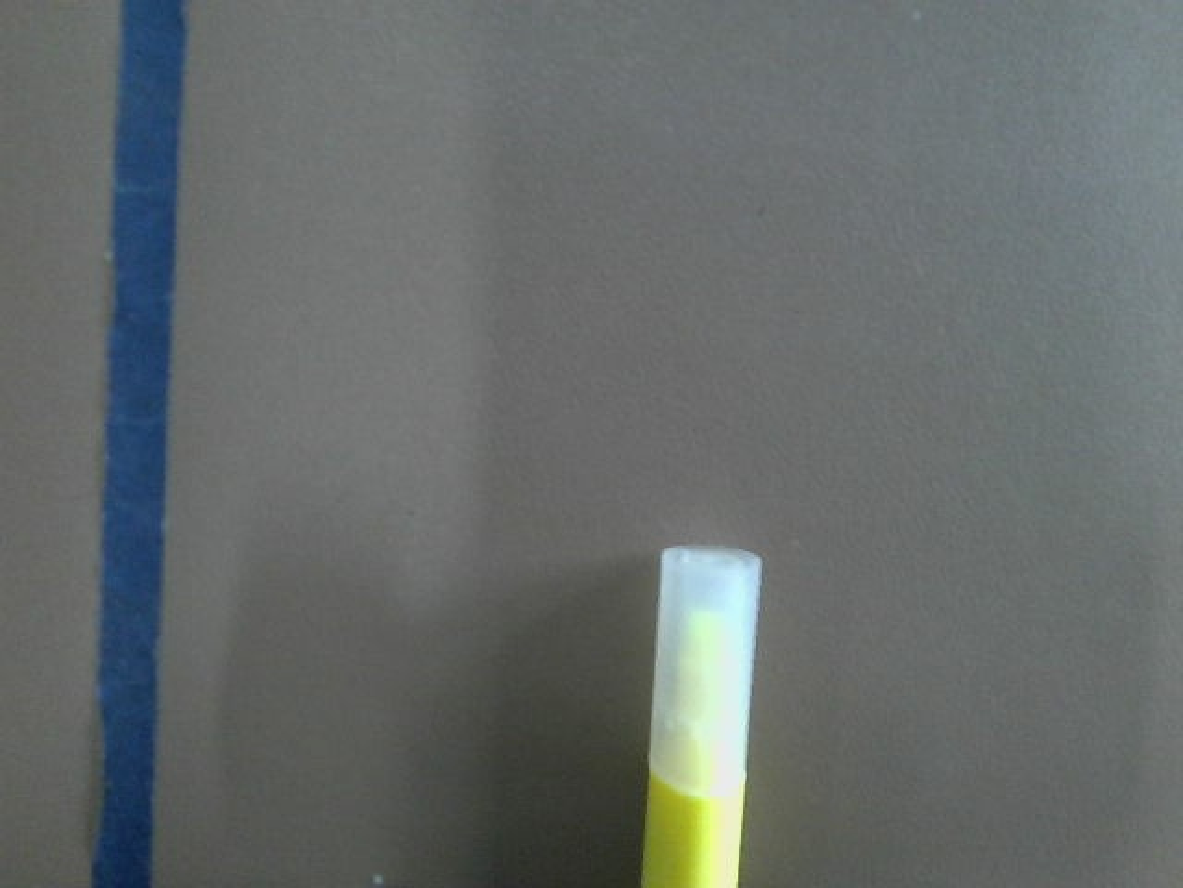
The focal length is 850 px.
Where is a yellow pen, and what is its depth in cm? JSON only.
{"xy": [708, 602], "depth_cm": 13.4}
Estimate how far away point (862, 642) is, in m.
0.144
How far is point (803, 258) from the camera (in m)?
0.137
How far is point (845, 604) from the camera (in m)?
0.143
